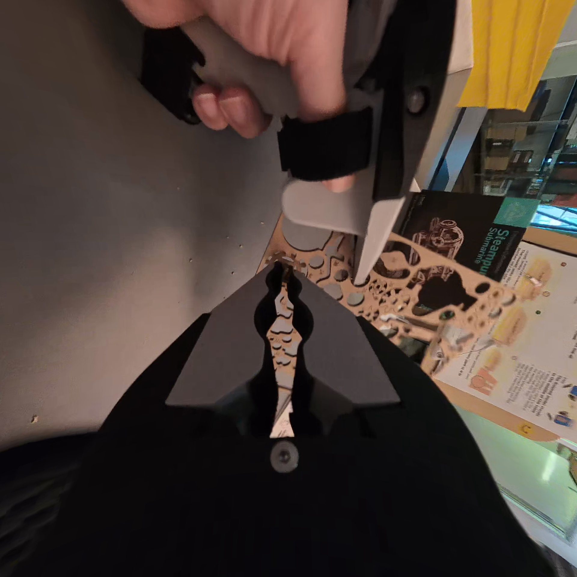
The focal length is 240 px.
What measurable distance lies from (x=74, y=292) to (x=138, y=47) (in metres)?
0.14

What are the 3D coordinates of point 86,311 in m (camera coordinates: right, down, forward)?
(-0.123, 0.014, 0.147)

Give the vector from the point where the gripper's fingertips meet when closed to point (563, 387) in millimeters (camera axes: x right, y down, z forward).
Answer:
(457, 177, 248)

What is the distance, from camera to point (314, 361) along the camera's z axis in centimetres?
7.6

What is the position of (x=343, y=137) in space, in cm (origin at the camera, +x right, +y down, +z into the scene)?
(2.2, -6.0, 9.5)

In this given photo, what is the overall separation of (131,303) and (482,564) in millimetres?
189

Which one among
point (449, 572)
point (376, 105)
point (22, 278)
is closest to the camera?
point (449, 572)

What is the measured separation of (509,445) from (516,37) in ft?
15.84

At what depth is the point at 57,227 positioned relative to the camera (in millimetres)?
125

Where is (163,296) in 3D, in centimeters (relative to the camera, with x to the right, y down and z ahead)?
(-9.2, 0.6, 17.8)

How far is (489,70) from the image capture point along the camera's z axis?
0.35 metres

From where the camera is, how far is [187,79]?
10.2 cm

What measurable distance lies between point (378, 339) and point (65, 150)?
0.17 metres

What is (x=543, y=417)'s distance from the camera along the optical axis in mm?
409

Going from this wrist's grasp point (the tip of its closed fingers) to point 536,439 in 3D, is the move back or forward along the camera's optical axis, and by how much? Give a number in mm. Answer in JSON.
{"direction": "forward", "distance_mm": 263}

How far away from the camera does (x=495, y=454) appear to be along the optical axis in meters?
3.29

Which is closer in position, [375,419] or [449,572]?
[449,572]

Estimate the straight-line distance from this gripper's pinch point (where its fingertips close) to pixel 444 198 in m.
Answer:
0.40

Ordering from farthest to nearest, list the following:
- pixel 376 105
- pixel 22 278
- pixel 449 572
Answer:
pixel 22 278
pixel 376 105
pixel 449 572

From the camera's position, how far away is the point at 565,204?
3601 mm

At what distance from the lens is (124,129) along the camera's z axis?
0.430 feet

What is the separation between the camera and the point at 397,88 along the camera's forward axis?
0.08 m

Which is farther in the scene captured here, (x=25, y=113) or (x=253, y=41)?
(x=25, y=113)

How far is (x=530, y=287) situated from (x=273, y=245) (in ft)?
1.63

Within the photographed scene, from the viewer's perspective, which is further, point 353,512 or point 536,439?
point 536,439

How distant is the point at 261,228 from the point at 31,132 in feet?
0.48

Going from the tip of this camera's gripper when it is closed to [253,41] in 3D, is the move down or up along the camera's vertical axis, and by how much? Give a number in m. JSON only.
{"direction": "up", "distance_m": 0.067}
